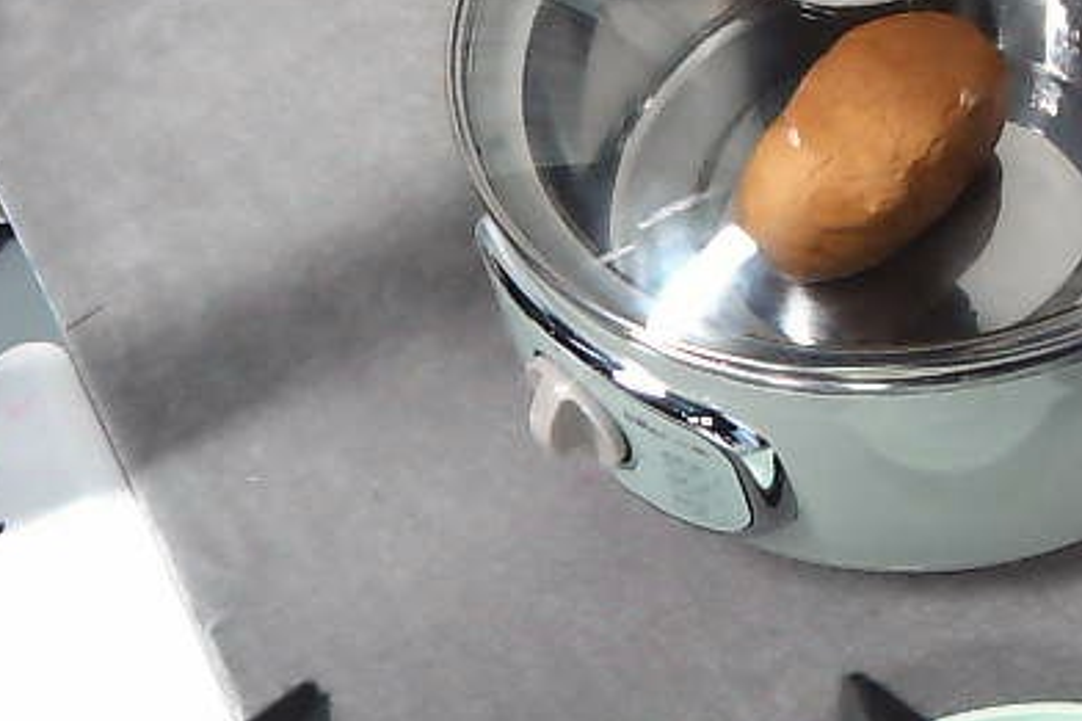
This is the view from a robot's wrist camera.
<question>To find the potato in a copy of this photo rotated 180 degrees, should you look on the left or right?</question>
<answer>Left.</answer>
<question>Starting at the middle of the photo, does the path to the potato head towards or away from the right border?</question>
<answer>Towards.</answer>
